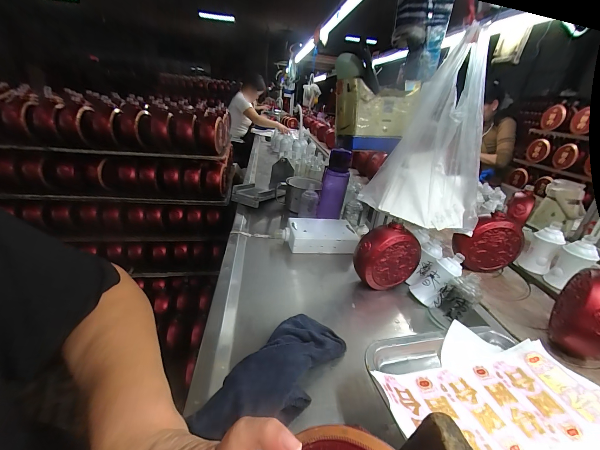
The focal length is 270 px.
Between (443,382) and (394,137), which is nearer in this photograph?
(443,382)

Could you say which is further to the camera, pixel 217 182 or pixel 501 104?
pixel 501 104

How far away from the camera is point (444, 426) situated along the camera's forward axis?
0.648 ft

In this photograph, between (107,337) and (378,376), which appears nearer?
(107,337)

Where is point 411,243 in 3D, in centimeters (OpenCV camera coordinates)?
(22.2, 3.7, 53.1)

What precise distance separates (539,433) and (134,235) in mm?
1257

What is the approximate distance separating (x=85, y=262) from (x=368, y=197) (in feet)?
1.508

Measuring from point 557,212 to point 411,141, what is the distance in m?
0.779

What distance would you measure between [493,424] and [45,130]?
4.271 feet

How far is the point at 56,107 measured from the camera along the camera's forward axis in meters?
0.893

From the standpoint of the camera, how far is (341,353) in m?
0.394

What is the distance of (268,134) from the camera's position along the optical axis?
252.8 cm

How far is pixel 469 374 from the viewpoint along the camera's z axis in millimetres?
344

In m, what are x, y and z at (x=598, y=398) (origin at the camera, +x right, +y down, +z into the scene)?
(0.355, 0.207, 0.319)

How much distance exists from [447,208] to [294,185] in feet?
1.534

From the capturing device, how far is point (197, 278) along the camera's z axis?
1235 mm

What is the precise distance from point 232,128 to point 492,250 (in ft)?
8.124

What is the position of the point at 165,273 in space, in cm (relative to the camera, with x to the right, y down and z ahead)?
(-58.7, 21.2, 116.9)

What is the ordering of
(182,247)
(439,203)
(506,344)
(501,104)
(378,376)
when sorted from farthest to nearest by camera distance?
1. (501,104)
2. (182,247)
3. (439,203)
4. (506,344)
5. (378,376)

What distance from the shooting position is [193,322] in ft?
3.282

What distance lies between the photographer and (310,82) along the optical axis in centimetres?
208.0

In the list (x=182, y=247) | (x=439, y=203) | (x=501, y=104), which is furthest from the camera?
(x=501, y=104)

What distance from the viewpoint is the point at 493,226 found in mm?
587
